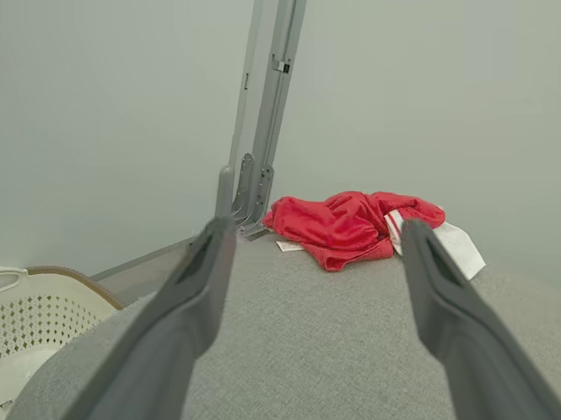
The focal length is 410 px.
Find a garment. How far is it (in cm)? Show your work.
Pixel: (339, 229)
Endpoints: (351, 191), (357, 260)
Apparent size = sqrt((357 - 351)^2 + (260 - 191)^2) = 69 px
True size: about 8.3 cm
Depth = focal length * true size / apparent size = 410 * 8.3 / 69 = 49.3 cm
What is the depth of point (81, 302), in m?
0.659
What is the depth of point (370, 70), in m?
0.862
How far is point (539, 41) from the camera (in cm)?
69.6
